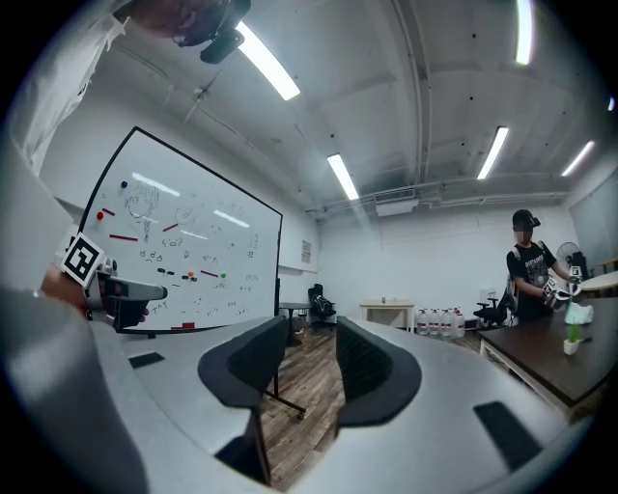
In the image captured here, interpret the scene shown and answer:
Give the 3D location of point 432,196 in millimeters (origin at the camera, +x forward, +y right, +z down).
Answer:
(2772, 2887, -1170)

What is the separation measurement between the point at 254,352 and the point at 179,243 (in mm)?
787

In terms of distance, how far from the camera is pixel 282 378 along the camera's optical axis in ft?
4.39

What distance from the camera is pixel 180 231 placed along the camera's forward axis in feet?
1.89

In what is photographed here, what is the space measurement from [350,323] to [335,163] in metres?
2.38

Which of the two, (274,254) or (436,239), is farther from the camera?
(436,239)

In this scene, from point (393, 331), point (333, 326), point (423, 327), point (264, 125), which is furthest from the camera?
point (333, 326)

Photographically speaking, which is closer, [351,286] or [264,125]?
[264,125]

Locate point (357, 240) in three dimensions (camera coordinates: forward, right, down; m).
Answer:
(4.023, 1.346, -0.138)

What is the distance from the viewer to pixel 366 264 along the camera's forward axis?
371.8 cm

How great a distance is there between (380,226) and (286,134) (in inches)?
124.85

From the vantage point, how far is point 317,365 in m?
1.72

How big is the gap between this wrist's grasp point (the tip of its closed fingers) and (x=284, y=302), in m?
3.14

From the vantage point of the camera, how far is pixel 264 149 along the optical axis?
2276 mm

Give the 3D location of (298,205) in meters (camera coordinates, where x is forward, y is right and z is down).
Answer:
(3.866, -0.309, -1.074)

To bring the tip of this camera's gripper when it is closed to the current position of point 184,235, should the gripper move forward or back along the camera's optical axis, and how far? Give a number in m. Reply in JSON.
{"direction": "forward", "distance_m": 0.489}

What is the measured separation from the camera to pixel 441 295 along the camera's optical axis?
2.55 m

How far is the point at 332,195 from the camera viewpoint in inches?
147.35

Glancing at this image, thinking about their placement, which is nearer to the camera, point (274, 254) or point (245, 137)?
point (274, 254)

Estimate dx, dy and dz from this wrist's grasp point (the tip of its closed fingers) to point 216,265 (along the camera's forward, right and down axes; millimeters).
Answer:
(632, -521, 61)

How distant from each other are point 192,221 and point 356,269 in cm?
377.9

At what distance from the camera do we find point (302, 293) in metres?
3.71

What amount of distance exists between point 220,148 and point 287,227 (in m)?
2.07

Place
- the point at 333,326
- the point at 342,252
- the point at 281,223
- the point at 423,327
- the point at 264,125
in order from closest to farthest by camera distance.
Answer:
the point at 281,223 → the point at 264,125 → the point at 423,327 → the point at 333,326 → the point at 342,252

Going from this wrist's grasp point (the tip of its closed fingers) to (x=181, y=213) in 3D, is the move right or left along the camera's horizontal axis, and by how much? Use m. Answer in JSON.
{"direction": "left", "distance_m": 0.639}

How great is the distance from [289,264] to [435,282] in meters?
3.42

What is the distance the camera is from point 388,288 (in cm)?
327.2
